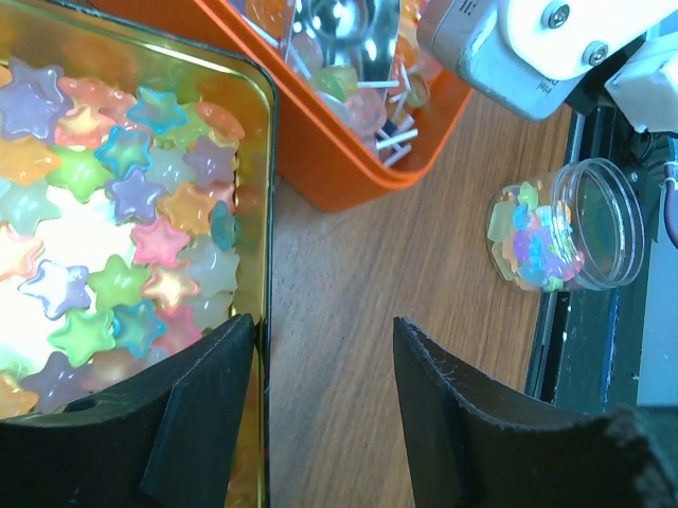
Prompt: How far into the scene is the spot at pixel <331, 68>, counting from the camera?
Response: 200 millimeters.

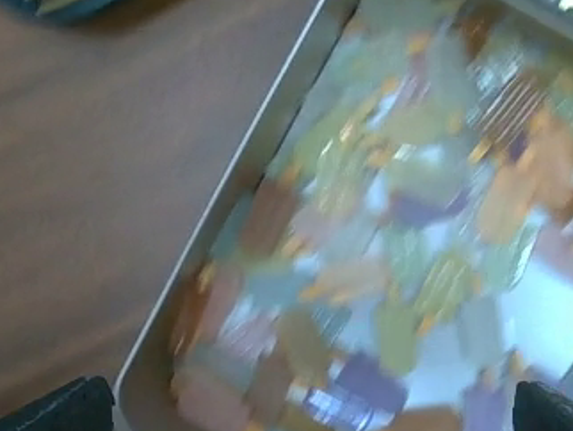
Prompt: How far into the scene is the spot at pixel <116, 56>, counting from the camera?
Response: 285 millimeters.

